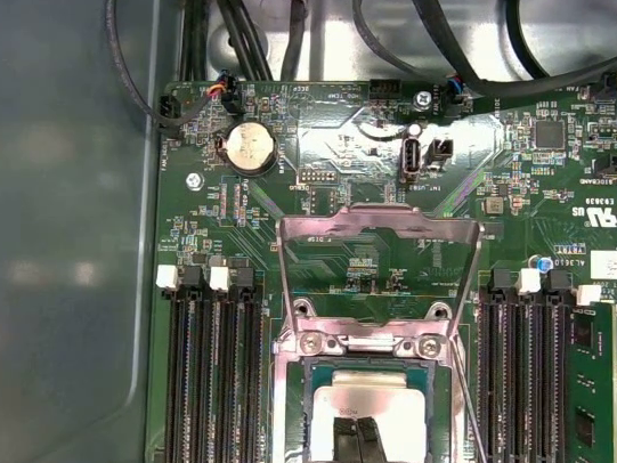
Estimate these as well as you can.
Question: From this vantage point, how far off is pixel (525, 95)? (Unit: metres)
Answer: It's roughly 0.183 metres from the lens.

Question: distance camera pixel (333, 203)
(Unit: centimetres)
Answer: Looks like 18.6 centimetres.

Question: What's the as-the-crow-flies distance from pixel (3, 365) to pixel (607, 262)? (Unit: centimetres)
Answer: Just about 20.5 centimetres.

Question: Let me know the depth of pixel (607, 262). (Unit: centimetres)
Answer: That's 17.3 centimetres.

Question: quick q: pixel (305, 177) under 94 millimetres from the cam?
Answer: no

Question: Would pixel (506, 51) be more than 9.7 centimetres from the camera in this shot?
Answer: yes

